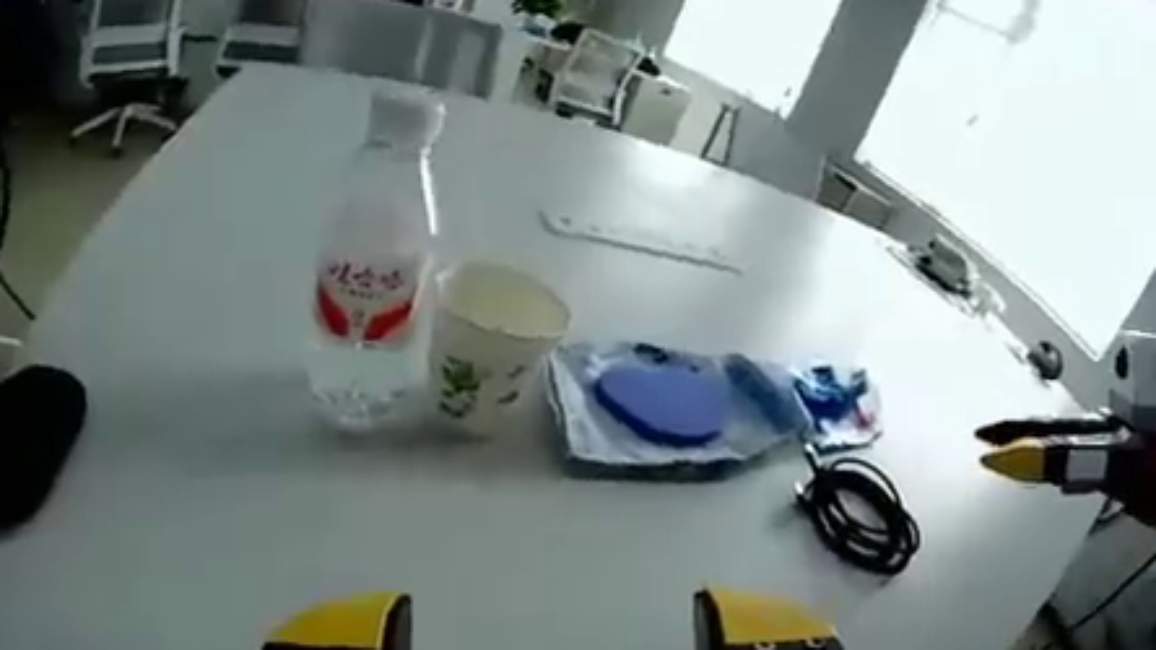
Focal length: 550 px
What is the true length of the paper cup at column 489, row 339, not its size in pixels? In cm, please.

~9.2 cm.

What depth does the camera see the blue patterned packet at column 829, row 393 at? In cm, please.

~46.8 cm.

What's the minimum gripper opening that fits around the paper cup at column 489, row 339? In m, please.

~0.060 m.

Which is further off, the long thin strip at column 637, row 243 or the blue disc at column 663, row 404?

The long thin strip.

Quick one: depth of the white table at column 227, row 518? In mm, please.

~214 mm.

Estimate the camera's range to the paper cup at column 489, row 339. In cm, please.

~26.5 cm.

